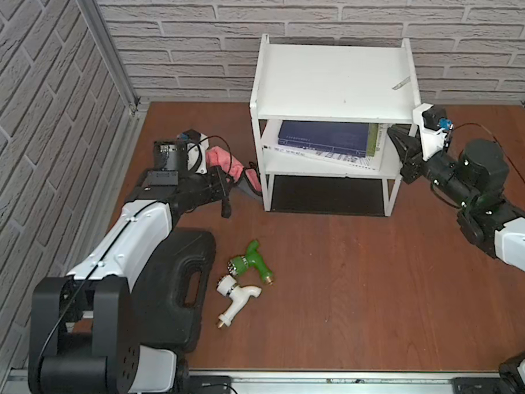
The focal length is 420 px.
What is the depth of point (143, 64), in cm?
117.1
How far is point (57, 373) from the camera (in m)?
0.428
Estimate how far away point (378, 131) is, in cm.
90.5
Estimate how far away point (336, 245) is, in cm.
94.9
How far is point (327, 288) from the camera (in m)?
0.886
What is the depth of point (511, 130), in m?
1.186
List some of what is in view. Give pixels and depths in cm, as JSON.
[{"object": "white plastic faucet", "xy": [238, 295], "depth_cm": 86.0}, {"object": "green toy drill", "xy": [238, 265], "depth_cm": 88.3}]
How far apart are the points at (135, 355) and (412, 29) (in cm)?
93.0
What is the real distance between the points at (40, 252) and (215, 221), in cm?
35.4
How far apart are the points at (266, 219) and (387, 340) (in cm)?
36.5
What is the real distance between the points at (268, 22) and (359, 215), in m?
0.529
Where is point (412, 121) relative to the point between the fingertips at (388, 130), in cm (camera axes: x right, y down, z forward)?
2.2, -1.1, -10.1
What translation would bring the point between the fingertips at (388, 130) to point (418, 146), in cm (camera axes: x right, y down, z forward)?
3.3, 3.0, -9.5
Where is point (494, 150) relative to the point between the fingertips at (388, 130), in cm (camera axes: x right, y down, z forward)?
13.0, 3.6, -16.4
